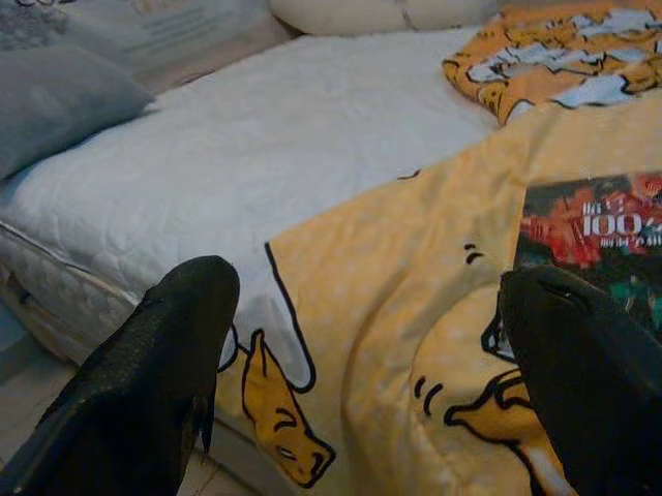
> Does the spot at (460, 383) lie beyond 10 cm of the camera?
yes
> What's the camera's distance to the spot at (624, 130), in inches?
18.0 in
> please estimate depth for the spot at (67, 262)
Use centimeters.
68.1 cm
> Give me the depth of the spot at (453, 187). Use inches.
18.7 in
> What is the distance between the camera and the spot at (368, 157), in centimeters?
63.6 cm
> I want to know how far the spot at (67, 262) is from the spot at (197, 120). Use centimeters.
40.4 cm
